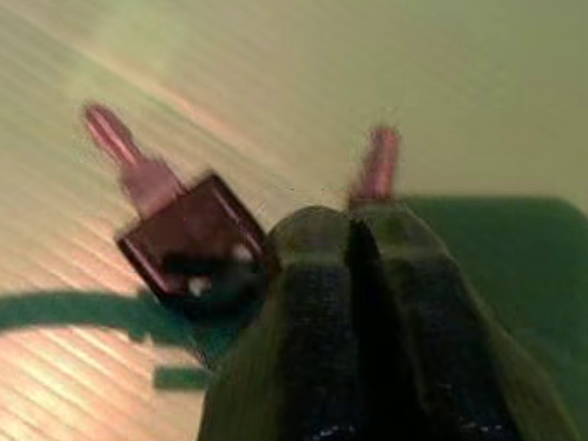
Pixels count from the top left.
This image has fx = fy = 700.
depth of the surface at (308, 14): 13.1 cm
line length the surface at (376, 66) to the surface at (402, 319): 7.1 cm
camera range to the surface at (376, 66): 12.9 cm
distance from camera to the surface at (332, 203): 12.1 cm
